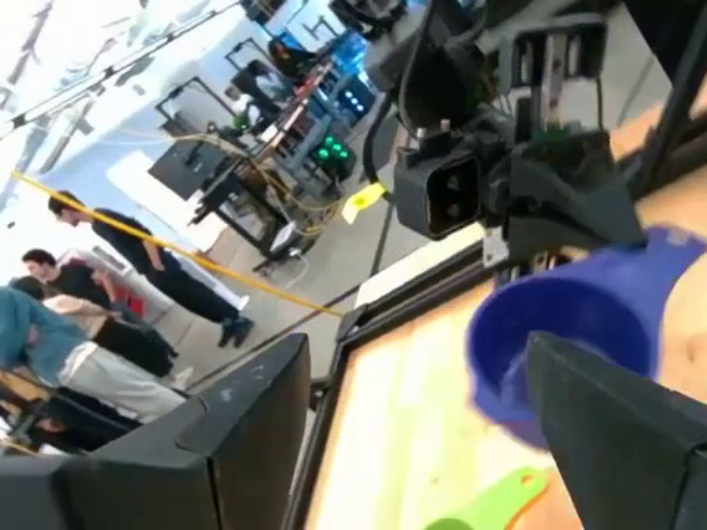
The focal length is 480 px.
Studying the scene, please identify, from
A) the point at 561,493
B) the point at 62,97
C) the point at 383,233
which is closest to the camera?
the point at 561,493

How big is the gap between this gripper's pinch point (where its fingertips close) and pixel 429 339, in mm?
567

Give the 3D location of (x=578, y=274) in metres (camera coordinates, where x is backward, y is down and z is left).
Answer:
(-0.204, 0.004, -0.099)

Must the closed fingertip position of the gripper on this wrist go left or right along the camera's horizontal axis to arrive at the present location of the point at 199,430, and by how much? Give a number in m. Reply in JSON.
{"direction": "left", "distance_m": 0.037}

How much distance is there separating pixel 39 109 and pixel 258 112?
2009mm

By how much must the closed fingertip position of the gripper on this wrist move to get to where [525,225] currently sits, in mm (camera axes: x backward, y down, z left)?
(-167, -43, -84)

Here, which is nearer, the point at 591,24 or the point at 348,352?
the point at 591,24

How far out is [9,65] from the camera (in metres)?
4.310

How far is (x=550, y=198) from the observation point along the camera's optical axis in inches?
10.12

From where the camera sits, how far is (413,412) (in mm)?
584

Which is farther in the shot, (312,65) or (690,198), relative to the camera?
(312,65)

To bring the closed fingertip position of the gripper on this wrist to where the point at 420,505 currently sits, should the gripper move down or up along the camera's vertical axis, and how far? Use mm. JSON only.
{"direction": "down", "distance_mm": 226}

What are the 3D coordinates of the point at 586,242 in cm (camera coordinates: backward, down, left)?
(-24.2, -1.2, -12.2)

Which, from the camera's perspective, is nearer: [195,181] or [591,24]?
[591,24]

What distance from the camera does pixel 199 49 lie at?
203.64 inches

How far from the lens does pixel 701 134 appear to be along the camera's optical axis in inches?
19.88

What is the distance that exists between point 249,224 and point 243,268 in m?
0.572

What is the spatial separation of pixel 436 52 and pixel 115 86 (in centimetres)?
550.3

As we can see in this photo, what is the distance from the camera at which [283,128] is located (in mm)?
5205

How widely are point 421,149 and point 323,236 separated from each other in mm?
4297

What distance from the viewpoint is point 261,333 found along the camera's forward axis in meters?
3.993

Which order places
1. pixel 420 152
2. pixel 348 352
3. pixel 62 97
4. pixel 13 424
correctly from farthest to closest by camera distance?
pixel 62 97 > pixel 13 424 > pixel 348 352 > pixel 420 152

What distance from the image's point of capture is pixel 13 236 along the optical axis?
4.533m

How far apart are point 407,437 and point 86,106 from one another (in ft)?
17.735

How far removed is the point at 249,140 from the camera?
5.134m

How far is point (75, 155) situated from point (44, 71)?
2.555 ft

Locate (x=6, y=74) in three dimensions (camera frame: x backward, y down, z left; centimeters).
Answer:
(-432.7, -165.9, 300.7)
